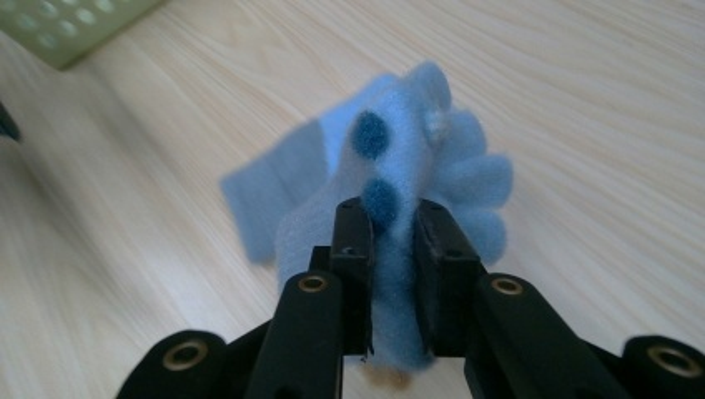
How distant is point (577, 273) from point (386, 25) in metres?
0.191

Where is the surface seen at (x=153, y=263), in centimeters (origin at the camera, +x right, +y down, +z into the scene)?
(-11.0, 3.6, 20.0)

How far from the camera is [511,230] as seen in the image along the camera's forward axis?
0.597 feet

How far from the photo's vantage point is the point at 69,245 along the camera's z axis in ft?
0.695

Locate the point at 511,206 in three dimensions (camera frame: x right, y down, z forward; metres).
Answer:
(0.082, 0.004, 0.186)

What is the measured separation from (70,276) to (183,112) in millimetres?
119

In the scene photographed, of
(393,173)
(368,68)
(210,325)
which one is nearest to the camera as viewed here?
(393,173)

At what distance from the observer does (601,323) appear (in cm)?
16.1

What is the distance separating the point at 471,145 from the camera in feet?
0.396

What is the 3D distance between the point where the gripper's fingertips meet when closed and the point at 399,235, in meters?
0.022

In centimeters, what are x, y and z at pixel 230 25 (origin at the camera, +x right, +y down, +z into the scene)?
(-9.0, -12.9, 26.7)

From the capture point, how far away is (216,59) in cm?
25.6

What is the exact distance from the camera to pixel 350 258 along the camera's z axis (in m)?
0.072

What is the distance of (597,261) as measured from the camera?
0.561ft

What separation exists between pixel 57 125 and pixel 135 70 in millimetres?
65

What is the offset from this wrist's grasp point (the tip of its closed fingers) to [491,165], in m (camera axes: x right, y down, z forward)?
(0.038, -0.018, 0.008)

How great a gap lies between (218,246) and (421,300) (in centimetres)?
14.7

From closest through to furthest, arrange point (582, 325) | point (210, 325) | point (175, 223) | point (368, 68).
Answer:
1. point (582, 325)
2. point (210, 325)
3. point (175, 223)
4. point (368, 68)

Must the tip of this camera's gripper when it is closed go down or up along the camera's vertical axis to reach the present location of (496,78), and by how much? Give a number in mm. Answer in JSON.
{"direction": "up", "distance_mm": 79}

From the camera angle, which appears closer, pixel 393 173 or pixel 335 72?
pixel 393 173

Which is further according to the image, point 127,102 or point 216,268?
point 127,102

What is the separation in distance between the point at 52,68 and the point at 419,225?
0.326 m

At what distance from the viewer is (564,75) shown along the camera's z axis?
0.213 m

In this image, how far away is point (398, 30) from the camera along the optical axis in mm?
243

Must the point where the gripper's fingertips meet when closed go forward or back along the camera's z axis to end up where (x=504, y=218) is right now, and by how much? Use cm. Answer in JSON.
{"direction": "forward", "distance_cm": 7.2}

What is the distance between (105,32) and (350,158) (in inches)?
10.88
